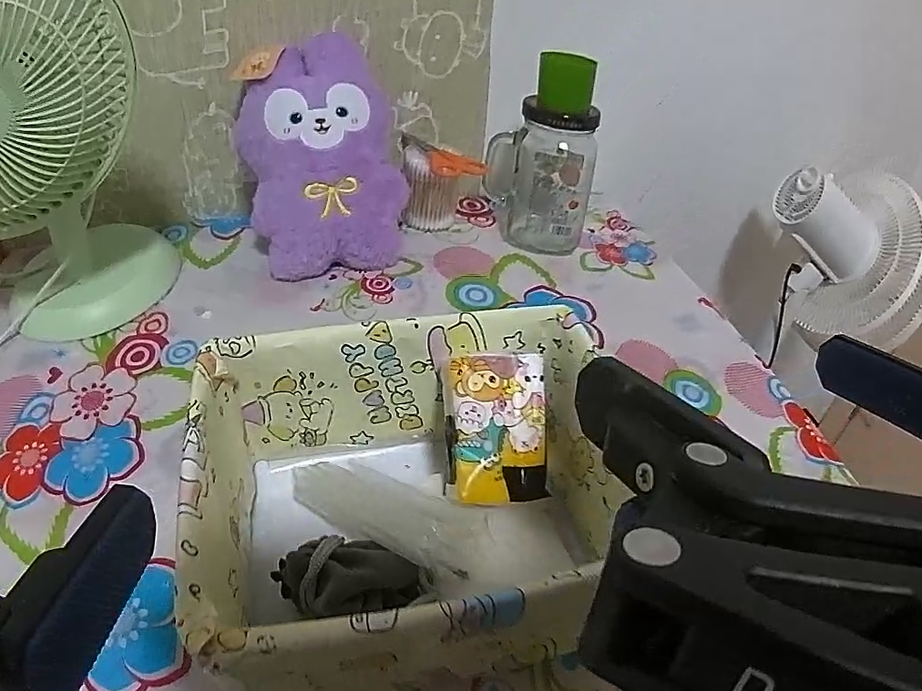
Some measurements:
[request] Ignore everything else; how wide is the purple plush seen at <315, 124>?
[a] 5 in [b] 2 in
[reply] a
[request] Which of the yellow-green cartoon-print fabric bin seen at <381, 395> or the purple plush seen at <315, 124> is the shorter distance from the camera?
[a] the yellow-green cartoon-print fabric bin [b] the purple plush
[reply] a
